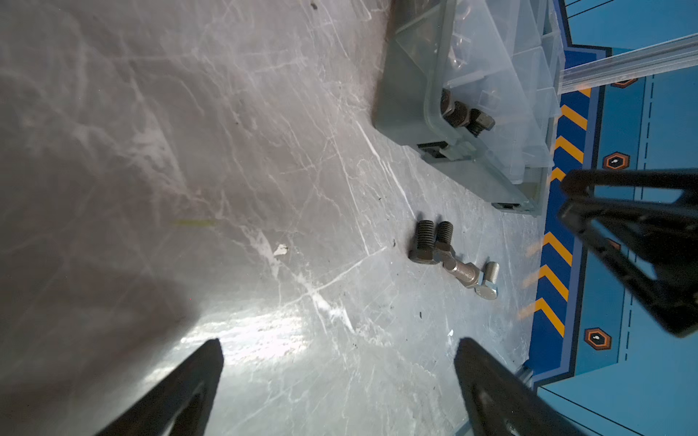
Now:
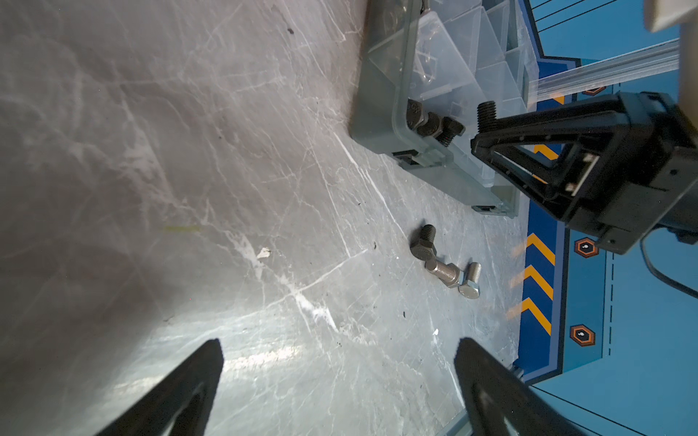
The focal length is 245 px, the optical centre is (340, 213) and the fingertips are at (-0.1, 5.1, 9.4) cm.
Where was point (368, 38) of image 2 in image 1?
[395, 17]
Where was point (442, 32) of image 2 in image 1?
[482, 10]
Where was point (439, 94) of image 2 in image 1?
[469, 81]
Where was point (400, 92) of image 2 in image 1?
[433, 77]
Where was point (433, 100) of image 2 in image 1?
[461, 88]
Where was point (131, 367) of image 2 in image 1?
[141, 370]
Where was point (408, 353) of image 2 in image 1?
[423, 355]
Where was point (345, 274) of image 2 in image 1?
[363, 273]
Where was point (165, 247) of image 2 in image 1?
[177, 243]
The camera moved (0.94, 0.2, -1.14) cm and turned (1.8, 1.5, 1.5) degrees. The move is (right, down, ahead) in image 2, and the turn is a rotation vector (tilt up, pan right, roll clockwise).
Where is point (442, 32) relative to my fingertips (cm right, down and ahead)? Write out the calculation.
In image 1: (482, 10)
Lens distortion: small
Without the rotation = (482, 10) rotated by (-1.8, -1.5, -1.5) degrees = (465, 22)
Shift in x = 465 - 442 = 23 px
Pixels from centre = 465 - 340 = 125 px
Depth = (focal length * move right - pixels from centre * move ahead) / shift = (245 * 0.94 - 125 * (-1.14)) / 23 = (230.3 - (-142.5)) / 23 = 372.8 / 23 = 16.2 cm
Right of the camera ≈ 6.8 cm
Down from the camera ≈ -11.2 cm
Offset = (right, down, depth) - fingertips = (6.8, -11.2, 16.2) - (-0.1, 5.1, 9.4) = (6.9, -16.3, 6.8) cm
Is that point where the fingertips would close? no
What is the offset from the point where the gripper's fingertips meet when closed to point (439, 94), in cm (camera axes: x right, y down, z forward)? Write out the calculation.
In image 1: (469, 81)
Lens distortion: small
Without the rotation = (469, 81) rotated by (-1.8, -1.5, -1.5) degrees = (456, 89)
Shift in x = 456 - 439 = 17 px
Pixels from centre = 456 - 340 = 116 px
Depth = (focal length * move right - pixels from centre * move ahead) / shift = (245 * 0.94 - 116 * (-1.14)) / 17 = (230.3 - (-132.24)) / 17 = 362.54 / 17 = 21.3 cm
Right of the camera ≈ 8.7 cm
Down from the camera ≈ -9.7 cm
Offset = (right, down, depth) - fingertips = (8.7, -9.7, 21.3) - (-0.1, 5.1, 9.4) = (8.8, -14.8, 11.9) cm
Is that point where the fingertips would close? no
